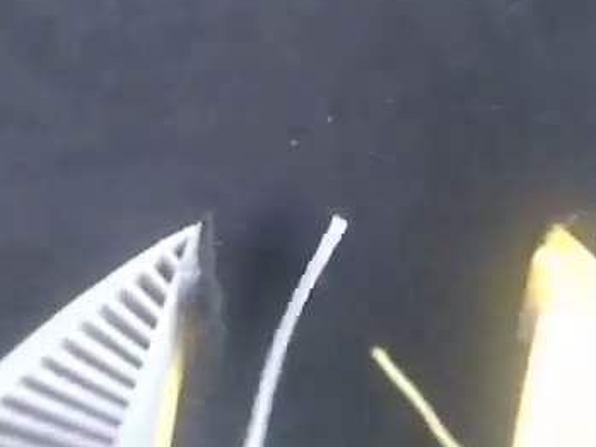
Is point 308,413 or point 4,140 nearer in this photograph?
point 4,140

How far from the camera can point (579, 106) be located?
0.590 feet

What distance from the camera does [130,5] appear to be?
0.157m

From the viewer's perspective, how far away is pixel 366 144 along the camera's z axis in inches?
6.94

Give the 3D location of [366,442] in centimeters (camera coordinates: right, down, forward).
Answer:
(1.8, 5.7, 20.9)

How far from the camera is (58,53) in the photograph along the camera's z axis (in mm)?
159

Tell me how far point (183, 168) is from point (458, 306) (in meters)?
0.077

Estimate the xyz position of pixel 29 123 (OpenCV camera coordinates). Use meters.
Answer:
(-0.057, -0.021, 0.164)

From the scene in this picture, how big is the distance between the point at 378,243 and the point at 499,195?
0.031 m

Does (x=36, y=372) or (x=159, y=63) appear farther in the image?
(x=159, y=63)

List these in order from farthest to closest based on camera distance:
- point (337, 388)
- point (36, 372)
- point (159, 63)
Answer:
point (337, 388), point (159, 63), point (36, 372)

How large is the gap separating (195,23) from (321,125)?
3.6 cm

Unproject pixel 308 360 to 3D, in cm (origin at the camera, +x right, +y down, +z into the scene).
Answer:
(0.3, 3.4, 19.7)

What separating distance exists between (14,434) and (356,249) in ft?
0.356

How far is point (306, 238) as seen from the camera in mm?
183

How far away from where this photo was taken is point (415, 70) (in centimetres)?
17.1

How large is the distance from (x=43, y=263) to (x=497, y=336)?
0.113 metres

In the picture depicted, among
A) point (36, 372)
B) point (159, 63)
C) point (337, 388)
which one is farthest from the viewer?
point (337, 388)

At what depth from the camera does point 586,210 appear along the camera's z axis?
191mm

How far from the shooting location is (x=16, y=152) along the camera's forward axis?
16.6cm

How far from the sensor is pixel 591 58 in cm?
17.6

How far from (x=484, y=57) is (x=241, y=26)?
0.181 feet

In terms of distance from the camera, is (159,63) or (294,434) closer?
(159,63)
